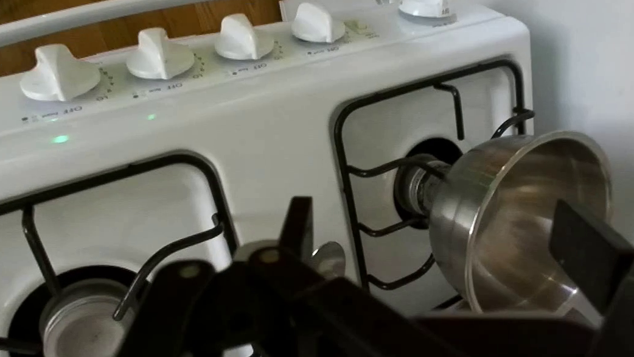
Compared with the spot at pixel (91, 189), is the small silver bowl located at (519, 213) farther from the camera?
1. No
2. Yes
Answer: 2
